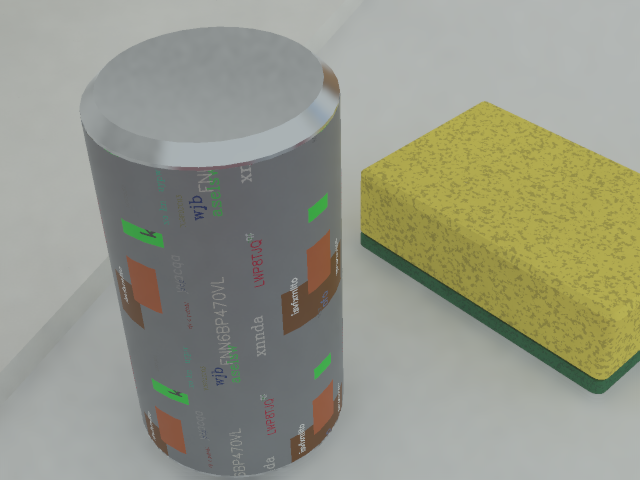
What depth would a depth sensor at the camera report for the can at (224, 241)?
[a] 237 mm
[b] 93 mm
[c] 149 mm
[a]
what depth is the sponge at (517, 237) at
[a] 330 mm
[b] 591 mm
[a]
How far is it from the can at (224, 241) over to the sponge at (517, 237)?
[a] 241 mm
[b] 449 mm
[c] 836 mm
[d] 129 mm
[d]
Which is nearer in depth, the spot at (40, 255) or the spot at (543, 410)?
[a] the spot at (543, 410)
[b] the spot at (40, 255)
[a]
Say which is nearer to the lens: the spot at (59, 254) or the spot at (130, 187).
[a] the spot at (130, 187)
[b] the spot at (59, 254)
[a]
Compute the norm of the vector from the spot at (130, 187) to the spot at (66, 6).
[a] 537 mm
[b] 333 mm
[c] 206 mm
[d] 865 mm
[b]
depth from camera for the spot at (69, 304)
[a] 348 mm
[b] 639 mm
[a]
